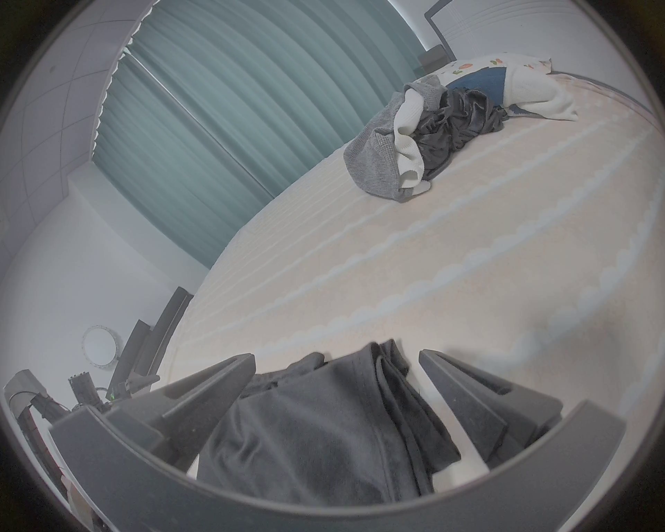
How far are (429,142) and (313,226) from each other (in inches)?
10.28

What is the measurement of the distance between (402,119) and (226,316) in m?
0.514

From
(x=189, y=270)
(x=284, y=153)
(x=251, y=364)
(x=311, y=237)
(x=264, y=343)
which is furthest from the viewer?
(x=189, y=270)

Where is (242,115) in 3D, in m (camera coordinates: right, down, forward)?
(-0.700, -1.171, 1.043)

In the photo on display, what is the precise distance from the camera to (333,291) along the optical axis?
21.2cm

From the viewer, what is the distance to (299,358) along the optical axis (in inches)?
6.97

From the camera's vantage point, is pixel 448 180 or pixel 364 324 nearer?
pixel 364 324

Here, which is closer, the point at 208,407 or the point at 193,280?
the point at 208,407

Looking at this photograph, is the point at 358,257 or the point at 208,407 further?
the point at 358,257

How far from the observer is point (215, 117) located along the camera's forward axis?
102.5cm

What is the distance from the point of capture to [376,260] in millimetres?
198

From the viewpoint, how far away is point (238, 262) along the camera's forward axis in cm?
64.0

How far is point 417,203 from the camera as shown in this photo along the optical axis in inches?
8.39

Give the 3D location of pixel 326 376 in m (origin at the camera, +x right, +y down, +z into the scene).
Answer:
(-0.004, 0.086, 0.127)

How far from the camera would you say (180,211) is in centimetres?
162.9

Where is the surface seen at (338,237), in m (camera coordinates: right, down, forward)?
(0.010, -0.046, 0.282)

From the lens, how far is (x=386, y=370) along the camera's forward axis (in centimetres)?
11.0

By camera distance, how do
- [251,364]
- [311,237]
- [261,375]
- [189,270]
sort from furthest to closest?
1. [189,270]
2. [311,237]
3. [261,375]
4. [251,364]

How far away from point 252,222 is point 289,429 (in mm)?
1247

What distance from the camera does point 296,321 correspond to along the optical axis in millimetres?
218

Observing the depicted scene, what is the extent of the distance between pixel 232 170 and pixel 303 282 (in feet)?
5.396

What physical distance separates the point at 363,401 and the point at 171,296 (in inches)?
105.60

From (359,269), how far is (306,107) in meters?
1.434
